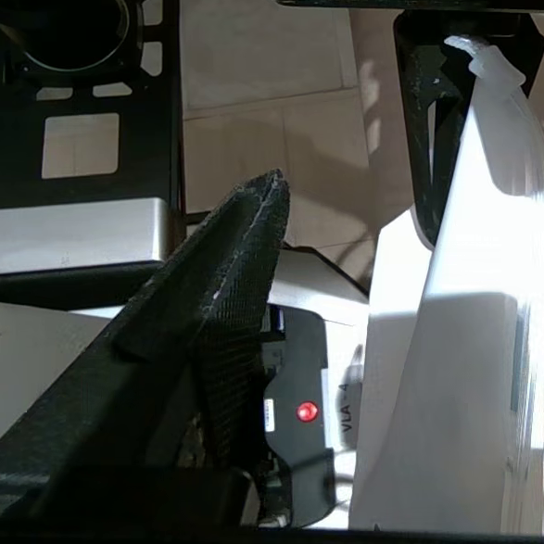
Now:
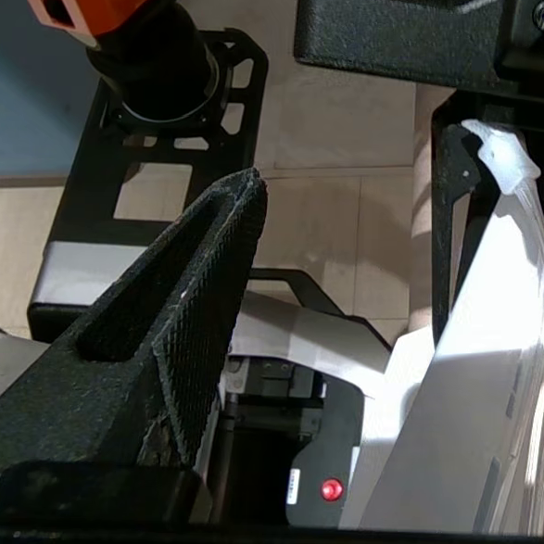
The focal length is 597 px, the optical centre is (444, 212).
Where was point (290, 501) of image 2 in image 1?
[268, 429]
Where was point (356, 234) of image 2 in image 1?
[286, 167]
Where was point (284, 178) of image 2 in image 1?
[201, 118]
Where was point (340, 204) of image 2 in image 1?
[264, 138]
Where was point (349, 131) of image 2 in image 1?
[261, 61]
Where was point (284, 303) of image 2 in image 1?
hidden
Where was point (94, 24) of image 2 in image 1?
out of view
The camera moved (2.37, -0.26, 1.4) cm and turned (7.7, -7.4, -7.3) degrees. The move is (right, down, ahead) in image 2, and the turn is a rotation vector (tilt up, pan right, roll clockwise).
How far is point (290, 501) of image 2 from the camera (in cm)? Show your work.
Same point in image 1: (268, 429)
Lens distortion: small
With the camera's turn undone = (268, 429) rotated by (-7.7, 7.4, 7.3) degrees = (310, 495)
Shift in x = 310 - 290 = 20 px
Pixels from centre = 310 - 444 = -134 px
Depth = (focal length * move right - pixels from centre * move ahead) / shift = (597 * 2.37 - (-134) * 1.4) / 20 = (1414.89 - (-187.6)) / 20 = 1602.49 / 20 = 80.1 cm
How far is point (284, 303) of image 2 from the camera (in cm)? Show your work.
Same point in image 1: hidden, so can't triangulate
Depth by eye: about 93.3 cm
